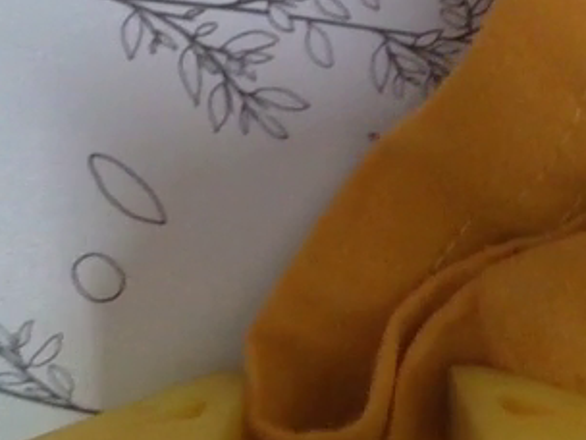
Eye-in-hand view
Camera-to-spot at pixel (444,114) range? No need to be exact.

9 cm

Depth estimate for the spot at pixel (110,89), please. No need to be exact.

9 cm

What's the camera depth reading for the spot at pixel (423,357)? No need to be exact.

9 cm

